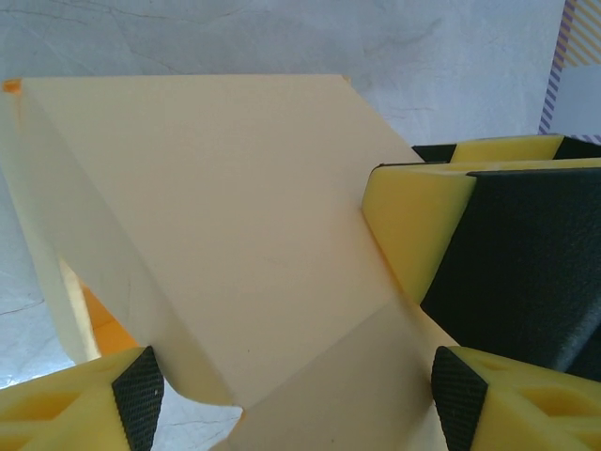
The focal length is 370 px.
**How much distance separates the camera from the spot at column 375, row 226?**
roughly 0.111 m

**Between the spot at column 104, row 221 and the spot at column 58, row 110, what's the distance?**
roughly 0.033 m

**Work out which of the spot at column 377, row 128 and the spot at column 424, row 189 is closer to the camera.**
the spot at column 424, row 189

